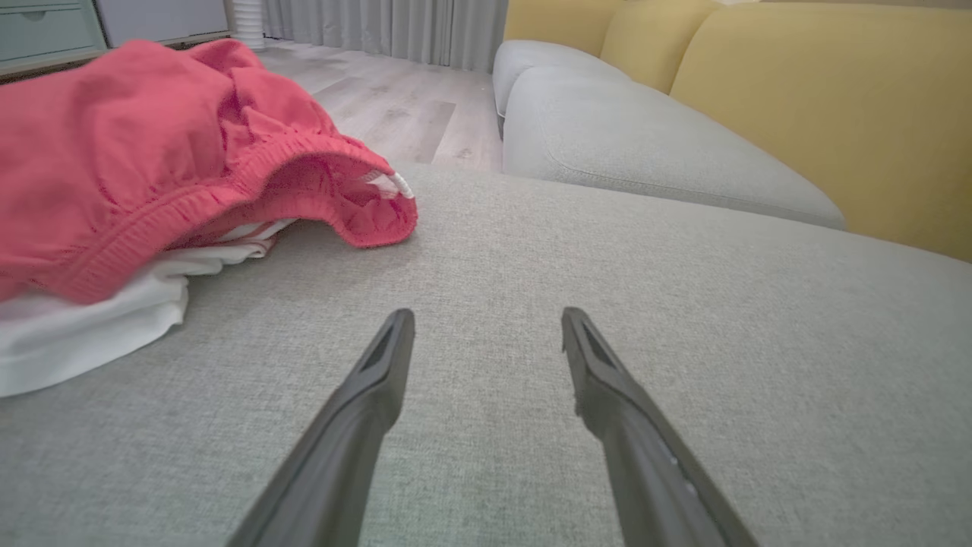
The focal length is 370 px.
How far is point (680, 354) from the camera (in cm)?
19.7
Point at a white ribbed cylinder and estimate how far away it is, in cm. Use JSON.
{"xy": [251, 23], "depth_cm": 242.6}
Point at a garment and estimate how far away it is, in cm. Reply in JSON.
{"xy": [170, 145], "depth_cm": 15.6}
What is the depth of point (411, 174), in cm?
34.5
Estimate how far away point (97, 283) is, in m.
0.14
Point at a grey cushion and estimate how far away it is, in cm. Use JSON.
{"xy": [784, 325], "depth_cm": 22.8}
